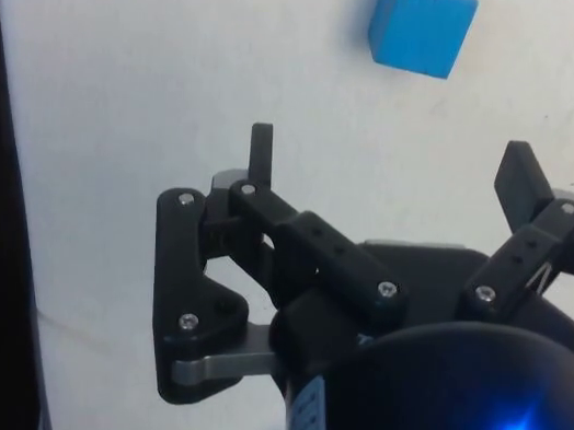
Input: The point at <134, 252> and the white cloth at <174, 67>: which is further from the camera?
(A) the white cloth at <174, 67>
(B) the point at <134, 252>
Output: (B) the point at <134, 252>
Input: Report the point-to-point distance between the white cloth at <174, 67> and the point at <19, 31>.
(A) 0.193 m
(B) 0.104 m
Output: (B) 0.104 m
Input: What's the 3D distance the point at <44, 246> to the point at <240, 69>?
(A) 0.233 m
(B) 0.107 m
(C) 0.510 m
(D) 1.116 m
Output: (A) 0.233 m
